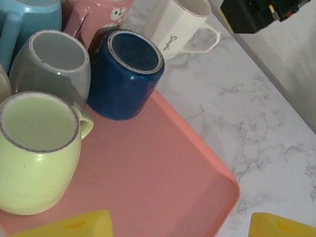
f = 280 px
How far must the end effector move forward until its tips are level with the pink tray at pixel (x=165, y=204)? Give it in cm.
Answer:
19.4 cm
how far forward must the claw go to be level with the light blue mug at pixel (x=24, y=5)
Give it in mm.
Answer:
215 mm
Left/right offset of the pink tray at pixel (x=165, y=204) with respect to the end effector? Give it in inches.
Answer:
left by 0.8 in
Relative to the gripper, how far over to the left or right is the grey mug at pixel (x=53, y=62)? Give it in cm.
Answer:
left by 11.5 cm
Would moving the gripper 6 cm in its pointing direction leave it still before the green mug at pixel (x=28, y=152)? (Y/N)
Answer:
Y
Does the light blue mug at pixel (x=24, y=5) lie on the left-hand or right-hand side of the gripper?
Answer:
left
